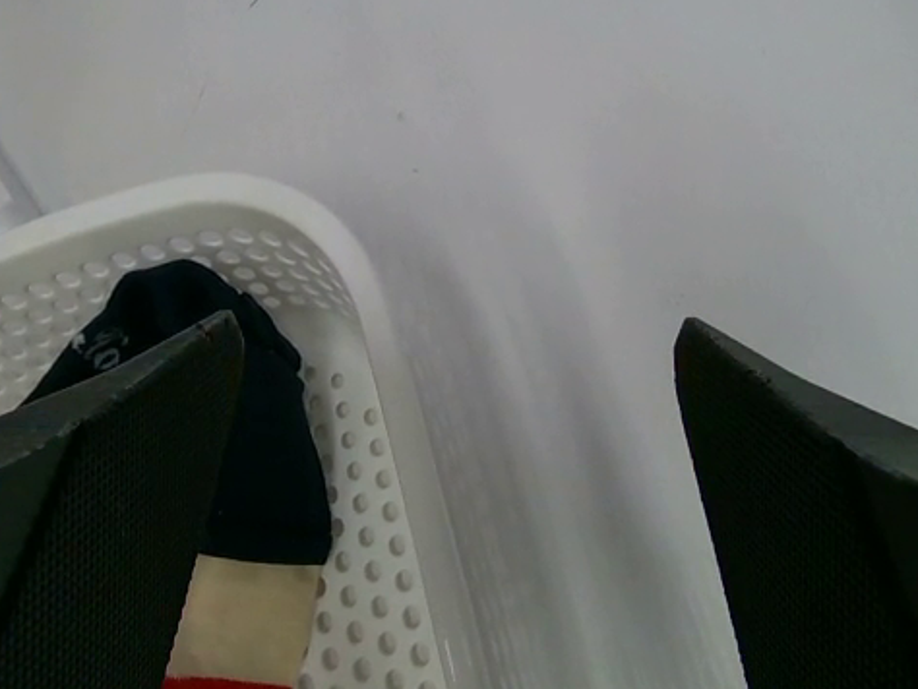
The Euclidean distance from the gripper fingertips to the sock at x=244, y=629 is 16 centimeters.
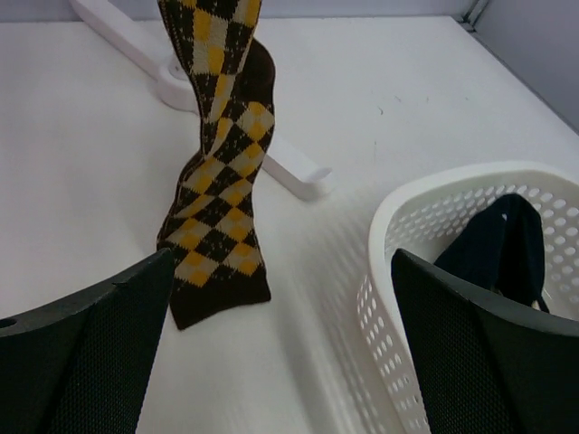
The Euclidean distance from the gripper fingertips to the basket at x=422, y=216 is 15 centimeters.
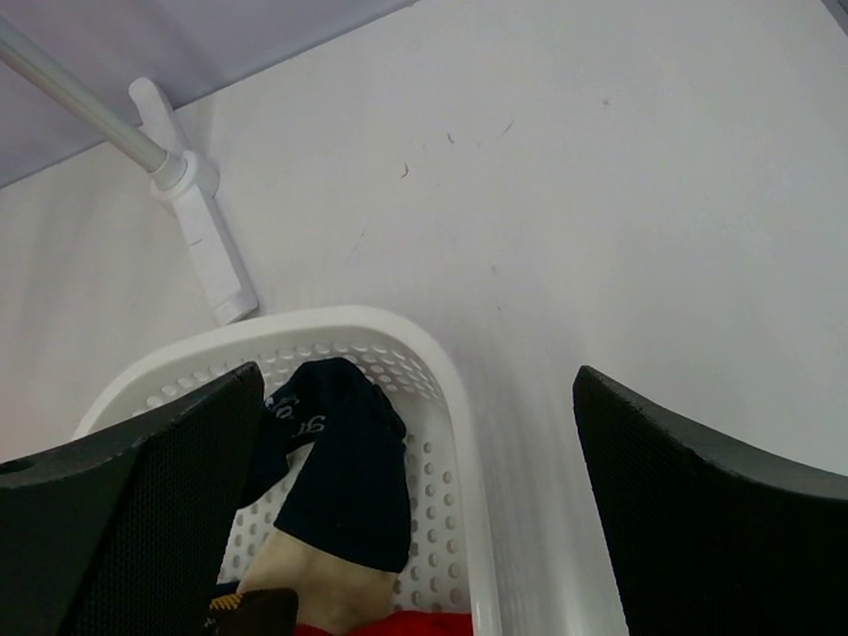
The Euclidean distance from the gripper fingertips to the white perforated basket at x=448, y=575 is 16 centimeters.
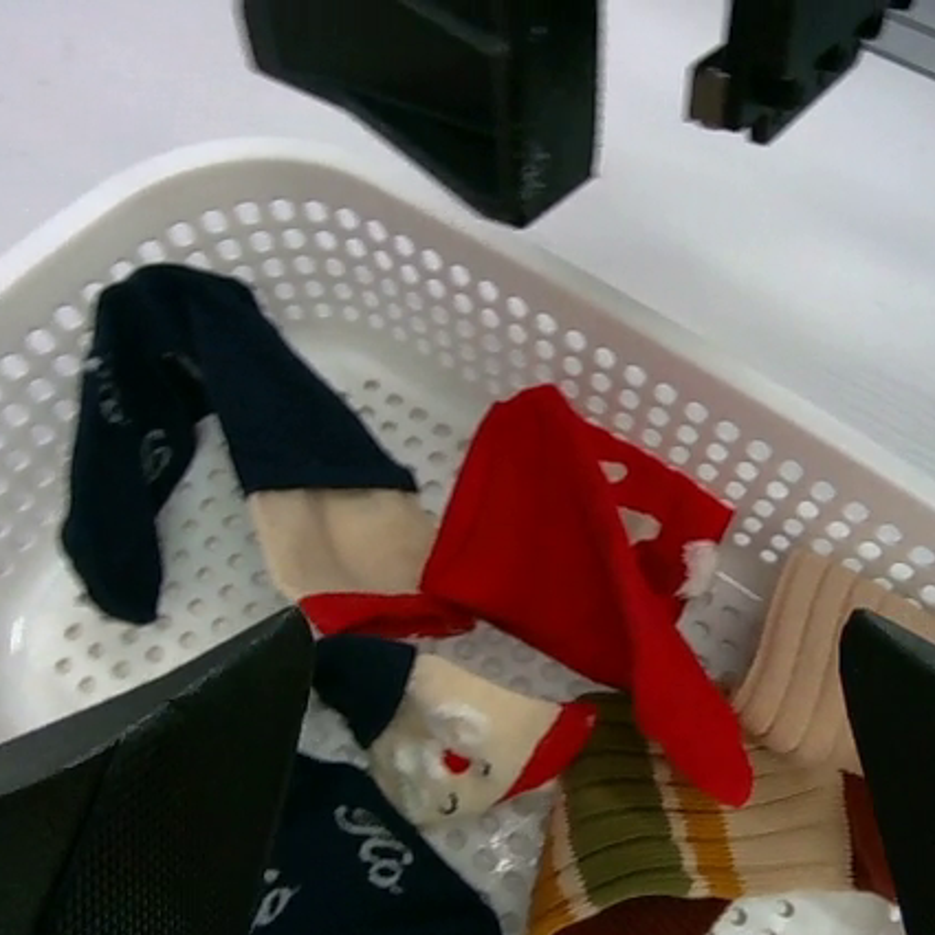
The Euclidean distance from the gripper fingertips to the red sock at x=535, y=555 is 13 centimeters.
